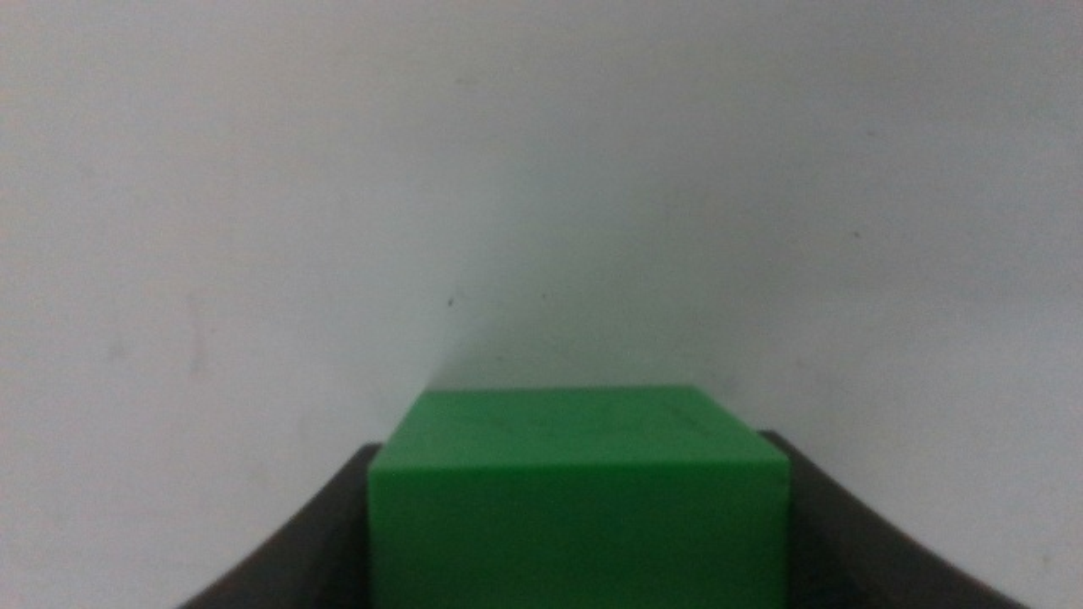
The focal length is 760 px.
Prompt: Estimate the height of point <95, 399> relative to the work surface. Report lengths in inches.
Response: 0.0 in

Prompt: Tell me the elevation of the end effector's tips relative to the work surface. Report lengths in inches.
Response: 0.8 in

